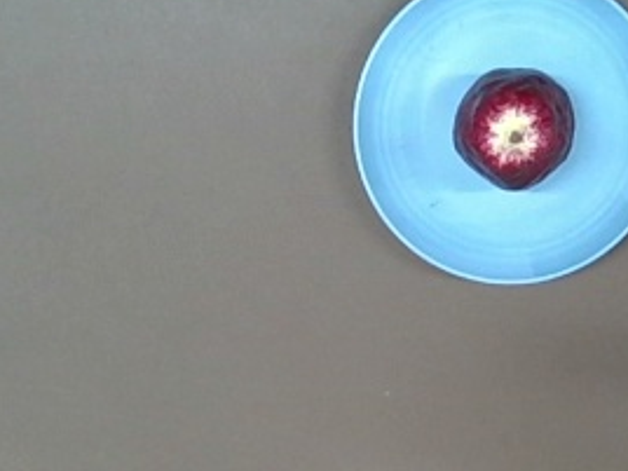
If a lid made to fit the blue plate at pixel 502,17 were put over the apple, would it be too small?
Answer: no
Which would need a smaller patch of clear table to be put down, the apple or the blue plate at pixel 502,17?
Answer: the apple
